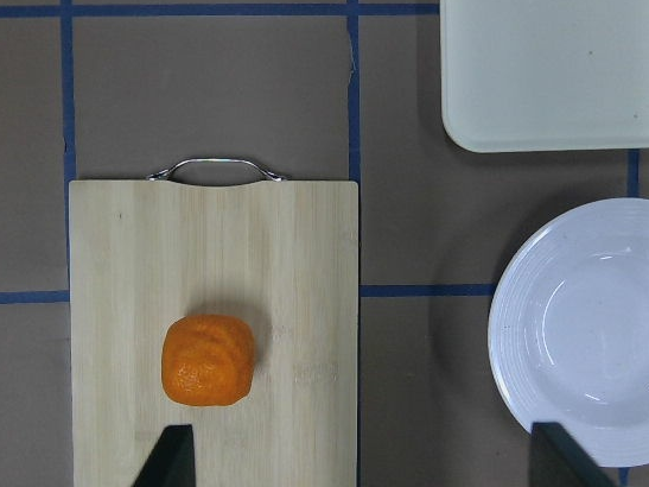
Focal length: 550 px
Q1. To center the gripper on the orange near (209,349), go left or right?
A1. left

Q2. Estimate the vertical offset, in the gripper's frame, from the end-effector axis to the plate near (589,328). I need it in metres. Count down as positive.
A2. 0.052

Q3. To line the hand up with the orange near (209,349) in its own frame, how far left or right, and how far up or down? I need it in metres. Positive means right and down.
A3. (-0.091, 0.049)

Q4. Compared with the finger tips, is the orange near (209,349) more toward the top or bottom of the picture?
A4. top

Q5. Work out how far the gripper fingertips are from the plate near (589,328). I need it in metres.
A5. 0.387

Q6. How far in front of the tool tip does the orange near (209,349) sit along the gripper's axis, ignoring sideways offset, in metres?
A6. 0.238

